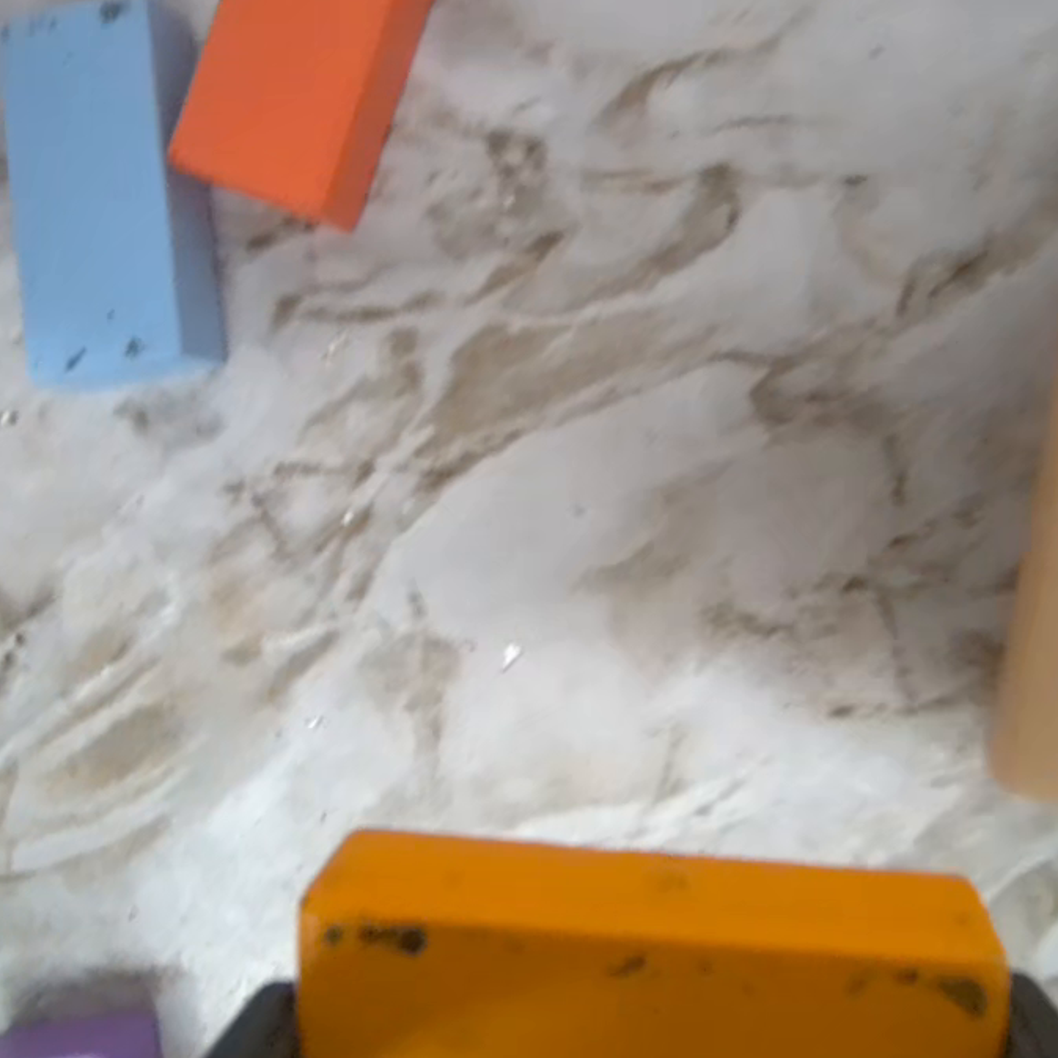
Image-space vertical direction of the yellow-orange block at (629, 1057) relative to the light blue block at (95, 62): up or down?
Down
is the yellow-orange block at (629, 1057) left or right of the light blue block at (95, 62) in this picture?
Right
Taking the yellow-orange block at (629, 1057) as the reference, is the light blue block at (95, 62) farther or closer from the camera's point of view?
Farther
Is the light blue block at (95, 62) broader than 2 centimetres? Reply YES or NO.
YES
